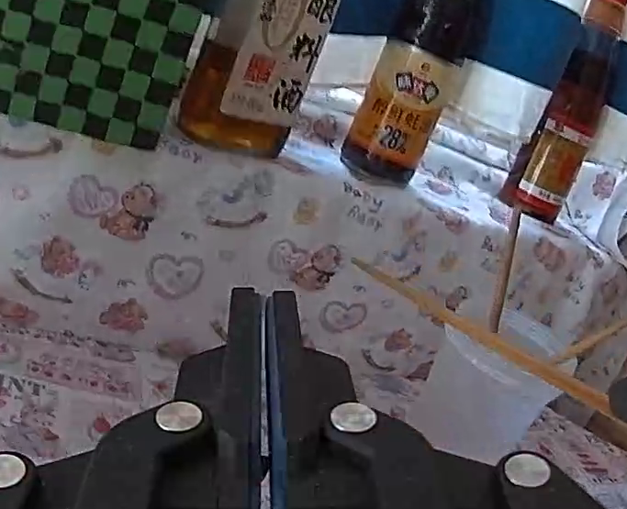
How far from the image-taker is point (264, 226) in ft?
1.16

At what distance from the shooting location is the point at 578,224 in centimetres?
56.8

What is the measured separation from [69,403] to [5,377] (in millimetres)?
40

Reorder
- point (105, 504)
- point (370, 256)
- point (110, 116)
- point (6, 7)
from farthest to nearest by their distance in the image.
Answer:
point (370, 256) → point (110, 116) → point (6, 7) → point (105, 504)

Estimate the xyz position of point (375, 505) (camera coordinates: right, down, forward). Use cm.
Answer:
(0.9, 3.4, 7.0)

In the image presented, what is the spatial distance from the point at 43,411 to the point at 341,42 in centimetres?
32.1

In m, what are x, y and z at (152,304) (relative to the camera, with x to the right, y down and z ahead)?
(-0.100, 0.033, 0.344)

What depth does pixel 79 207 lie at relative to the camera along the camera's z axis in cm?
29.7

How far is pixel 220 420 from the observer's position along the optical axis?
0.281ft

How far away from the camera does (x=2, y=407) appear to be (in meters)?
0.26

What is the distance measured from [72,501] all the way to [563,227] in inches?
22.06

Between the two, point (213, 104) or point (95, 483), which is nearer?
point (95, 483)

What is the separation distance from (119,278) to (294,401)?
10.29 inches

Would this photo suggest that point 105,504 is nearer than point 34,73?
Yes

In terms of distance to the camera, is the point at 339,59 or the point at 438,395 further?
the point at 339,59

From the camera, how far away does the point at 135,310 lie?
1.118ft

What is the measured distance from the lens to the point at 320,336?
418 millimetres

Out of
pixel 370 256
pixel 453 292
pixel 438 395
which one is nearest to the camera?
pixel 438 395

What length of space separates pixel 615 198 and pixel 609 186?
16mm

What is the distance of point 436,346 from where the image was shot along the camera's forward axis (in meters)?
0.46

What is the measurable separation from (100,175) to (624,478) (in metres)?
0.50

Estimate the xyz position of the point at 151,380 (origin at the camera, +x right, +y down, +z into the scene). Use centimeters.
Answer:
(-10.1, 8.2, 34.3)

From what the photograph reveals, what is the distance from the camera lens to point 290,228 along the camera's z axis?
35.9 centimetres
